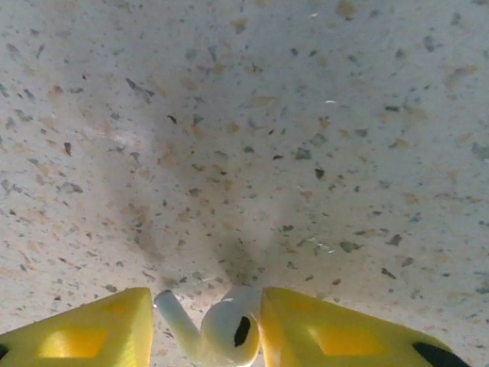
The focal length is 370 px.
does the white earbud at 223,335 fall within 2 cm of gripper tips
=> yes
